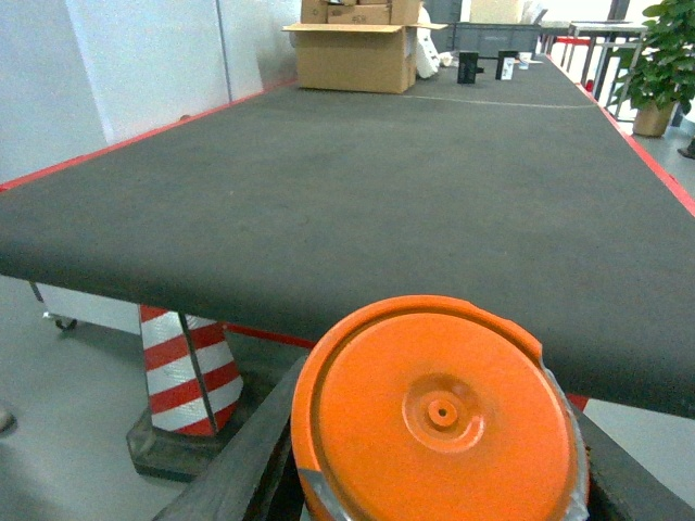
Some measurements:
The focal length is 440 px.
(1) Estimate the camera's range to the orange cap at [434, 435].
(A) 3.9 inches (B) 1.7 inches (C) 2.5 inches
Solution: (C)
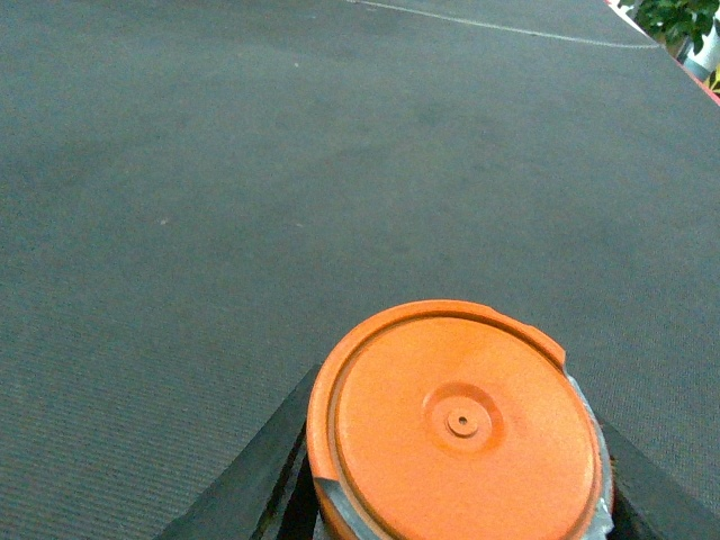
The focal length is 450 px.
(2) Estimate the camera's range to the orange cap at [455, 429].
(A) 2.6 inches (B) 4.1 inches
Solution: (A)
